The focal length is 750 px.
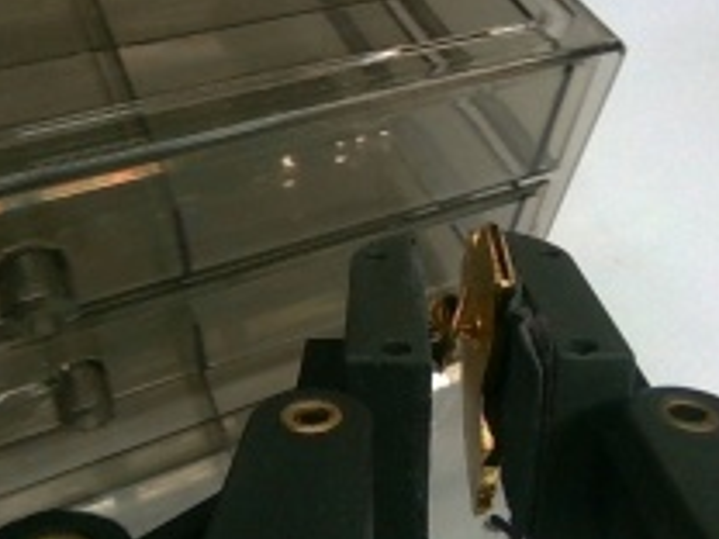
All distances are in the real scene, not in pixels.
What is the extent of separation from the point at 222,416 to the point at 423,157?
0.307ft

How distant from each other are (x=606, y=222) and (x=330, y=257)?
0.133 m

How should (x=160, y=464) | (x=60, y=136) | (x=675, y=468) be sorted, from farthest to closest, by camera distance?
(x=160, y=464)
(x=60, y=136)
(x=675, y=468)

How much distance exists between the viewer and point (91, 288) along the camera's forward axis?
0.415 feet

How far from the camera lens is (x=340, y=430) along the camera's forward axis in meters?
0.071

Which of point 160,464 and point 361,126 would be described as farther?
point 160,464

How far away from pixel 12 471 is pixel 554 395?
15.3 cm

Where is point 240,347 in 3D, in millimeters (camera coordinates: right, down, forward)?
(-25, 16, 160)

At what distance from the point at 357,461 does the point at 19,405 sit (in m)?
0.094

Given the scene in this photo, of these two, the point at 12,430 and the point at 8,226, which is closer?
the point at 8,226

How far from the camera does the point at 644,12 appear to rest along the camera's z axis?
0.321m

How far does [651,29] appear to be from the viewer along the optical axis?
315mm

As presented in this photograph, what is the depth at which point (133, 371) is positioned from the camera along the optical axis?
0.149 metres

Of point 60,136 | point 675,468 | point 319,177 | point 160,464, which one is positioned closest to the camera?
point 675,468

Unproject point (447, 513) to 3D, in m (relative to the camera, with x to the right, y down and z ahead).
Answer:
(0.022, 0.061, 0.187)

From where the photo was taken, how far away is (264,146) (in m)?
0.118

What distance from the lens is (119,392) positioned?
0.501ft

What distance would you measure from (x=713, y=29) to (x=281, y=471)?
12.68 inches

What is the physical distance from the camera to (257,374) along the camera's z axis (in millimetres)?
195

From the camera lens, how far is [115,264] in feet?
0.409

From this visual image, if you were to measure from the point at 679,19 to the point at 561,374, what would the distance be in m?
0.298

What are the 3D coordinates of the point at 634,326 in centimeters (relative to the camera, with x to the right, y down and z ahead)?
(8.3, 1.7, 22.4)

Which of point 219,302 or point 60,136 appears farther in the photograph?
point 219,302
